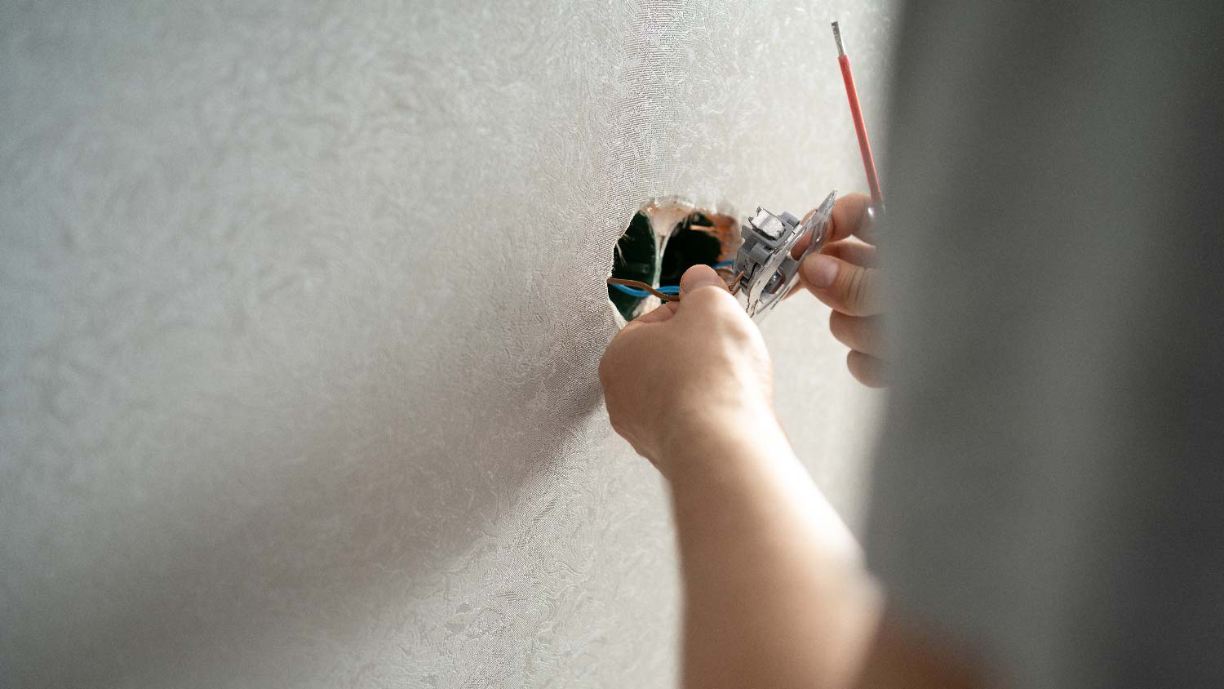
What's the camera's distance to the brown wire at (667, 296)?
about 0.51 m

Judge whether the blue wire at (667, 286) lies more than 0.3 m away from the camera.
yes

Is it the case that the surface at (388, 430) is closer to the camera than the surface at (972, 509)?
no

